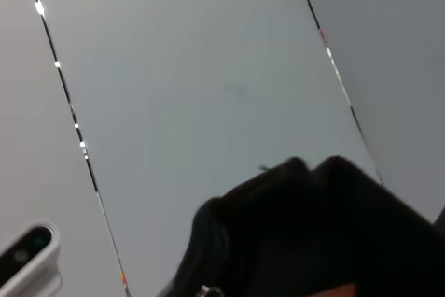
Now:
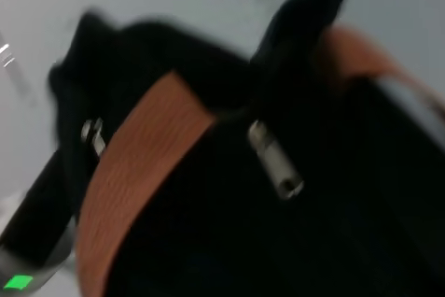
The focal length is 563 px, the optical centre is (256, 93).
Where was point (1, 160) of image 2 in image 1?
[68, 272]
